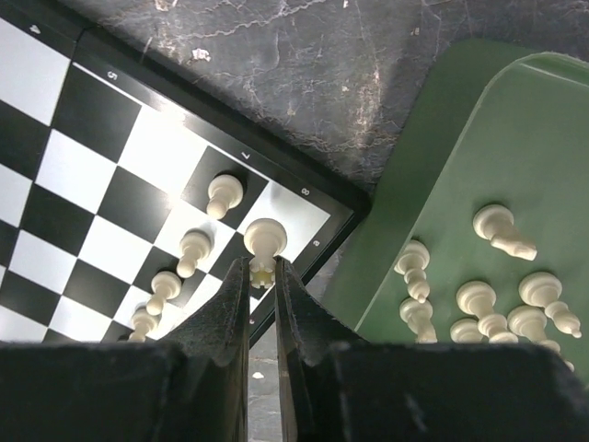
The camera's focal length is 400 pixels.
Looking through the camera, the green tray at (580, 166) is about 187 millimeters away.
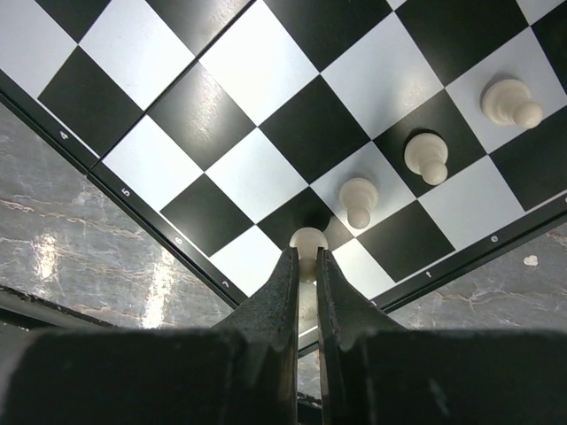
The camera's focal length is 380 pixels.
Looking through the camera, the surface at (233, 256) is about 183 millimeters away.
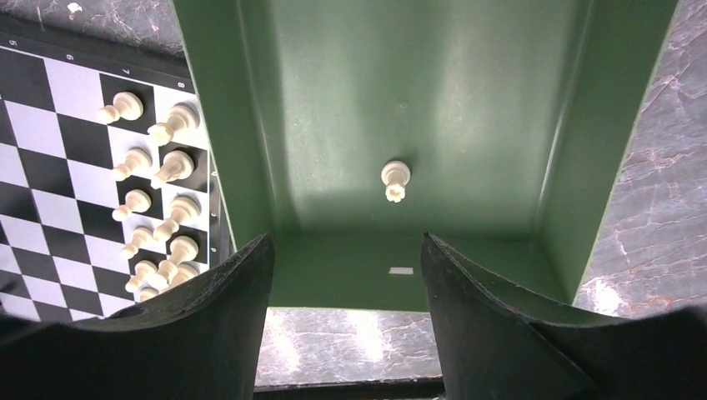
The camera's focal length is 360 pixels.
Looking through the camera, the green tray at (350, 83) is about 201 millimeters away.
